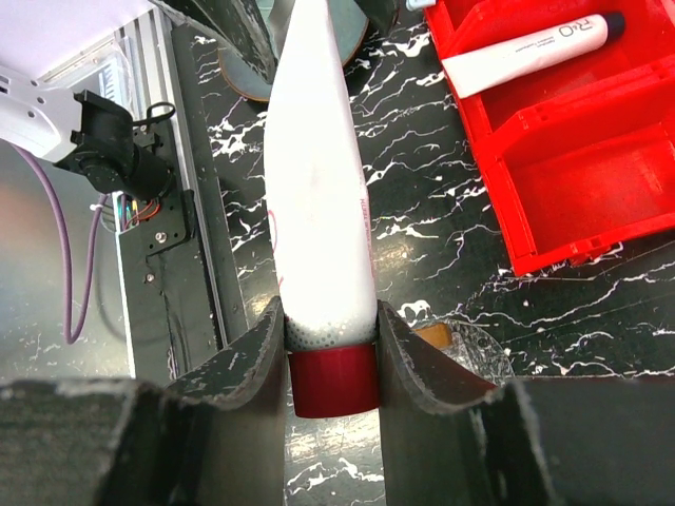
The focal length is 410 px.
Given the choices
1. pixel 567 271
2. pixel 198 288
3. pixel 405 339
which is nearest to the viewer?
pixel 405 339

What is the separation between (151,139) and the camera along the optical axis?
22.68 inches

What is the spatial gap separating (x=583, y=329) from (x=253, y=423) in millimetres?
376

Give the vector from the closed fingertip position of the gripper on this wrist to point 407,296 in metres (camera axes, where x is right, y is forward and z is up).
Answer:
(0.069, 0.276, -0.021)

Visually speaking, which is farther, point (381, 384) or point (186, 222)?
point (186, 222)

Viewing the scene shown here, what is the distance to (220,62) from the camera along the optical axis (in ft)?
1.809

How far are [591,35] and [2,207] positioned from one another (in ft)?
2.790

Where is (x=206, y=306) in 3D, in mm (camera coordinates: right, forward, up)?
(-164, 499, -59)

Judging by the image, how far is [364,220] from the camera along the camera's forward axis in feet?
0.432

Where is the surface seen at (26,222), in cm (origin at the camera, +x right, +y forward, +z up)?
(-49.4, 64.1, 5.4)

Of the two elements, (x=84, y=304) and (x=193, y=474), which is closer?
(x=193, y=474)

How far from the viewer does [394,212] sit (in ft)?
1.475

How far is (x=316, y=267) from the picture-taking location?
0.120 metres

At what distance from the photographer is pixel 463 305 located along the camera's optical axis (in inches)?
15.97

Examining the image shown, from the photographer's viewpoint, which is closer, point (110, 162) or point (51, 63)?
point (110, 162)

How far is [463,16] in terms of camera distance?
18.20 inches

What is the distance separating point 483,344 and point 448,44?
1.000 feet

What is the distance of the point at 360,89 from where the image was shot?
19.60 inches

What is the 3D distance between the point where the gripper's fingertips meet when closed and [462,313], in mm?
284

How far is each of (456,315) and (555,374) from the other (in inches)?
3.94

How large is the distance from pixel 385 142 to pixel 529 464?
0.461m

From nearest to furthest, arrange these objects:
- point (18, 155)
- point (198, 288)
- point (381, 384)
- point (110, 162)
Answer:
point (381, 384) → point (110, 162) → point (198, 288) → point (18, 155)

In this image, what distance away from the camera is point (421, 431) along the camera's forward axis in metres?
0.067

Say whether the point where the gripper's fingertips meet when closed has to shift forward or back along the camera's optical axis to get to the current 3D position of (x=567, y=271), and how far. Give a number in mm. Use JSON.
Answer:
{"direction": "forward", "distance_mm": 233}

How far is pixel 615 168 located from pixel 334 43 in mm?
360

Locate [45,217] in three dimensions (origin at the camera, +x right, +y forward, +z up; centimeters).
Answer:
(-45.5, 62.9, 6.1)

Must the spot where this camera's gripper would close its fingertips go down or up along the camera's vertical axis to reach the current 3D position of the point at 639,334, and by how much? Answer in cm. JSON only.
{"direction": "down", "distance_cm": 4.7}
